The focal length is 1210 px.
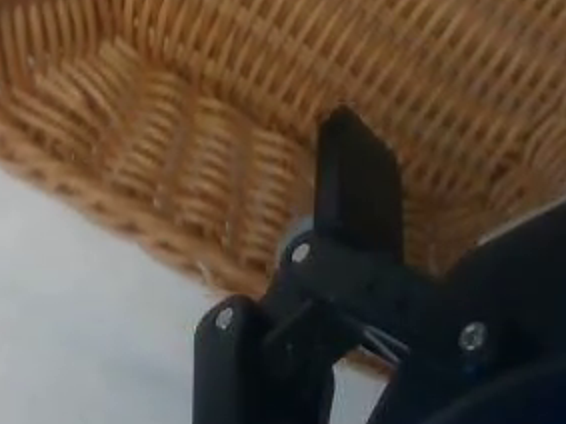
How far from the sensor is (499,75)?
361mm

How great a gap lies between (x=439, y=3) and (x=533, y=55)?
0.032 metres

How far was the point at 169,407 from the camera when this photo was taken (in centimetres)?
46.5

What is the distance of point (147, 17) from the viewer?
1.218 ft

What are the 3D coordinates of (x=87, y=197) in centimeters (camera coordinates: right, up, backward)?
(-5.4, 0.4, -34.5)

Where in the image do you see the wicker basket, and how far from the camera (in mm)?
(25,77), 347 mm

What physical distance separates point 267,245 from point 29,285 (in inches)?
4.78

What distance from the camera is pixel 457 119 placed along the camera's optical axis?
0.370m

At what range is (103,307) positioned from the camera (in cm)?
44.5

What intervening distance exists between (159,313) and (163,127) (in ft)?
0.323

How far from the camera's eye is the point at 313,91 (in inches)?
14.69

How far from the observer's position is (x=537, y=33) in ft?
1.157

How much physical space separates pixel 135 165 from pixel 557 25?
129 millimetres

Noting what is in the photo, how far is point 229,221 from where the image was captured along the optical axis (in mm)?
359

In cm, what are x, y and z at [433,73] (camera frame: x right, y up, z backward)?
(4.5, 4.2, -36.4)
